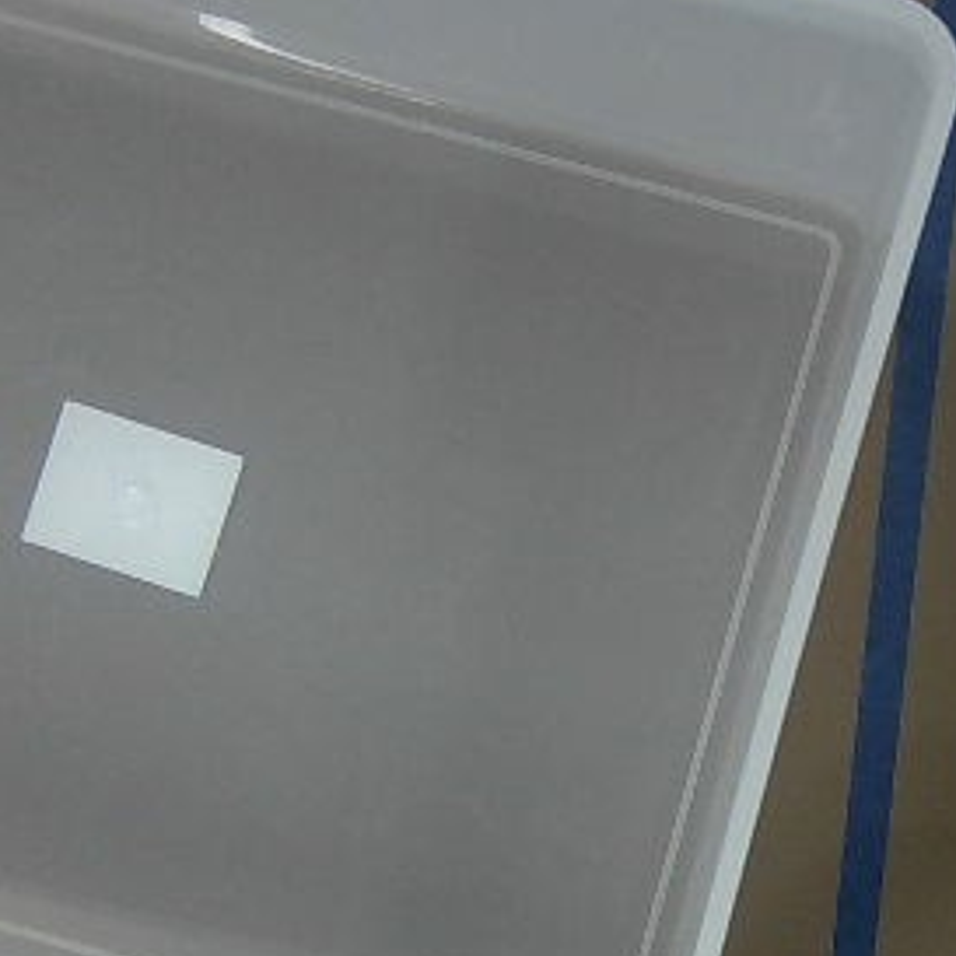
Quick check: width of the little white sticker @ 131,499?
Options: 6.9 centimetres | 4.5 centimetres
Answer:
4.5 centimetres
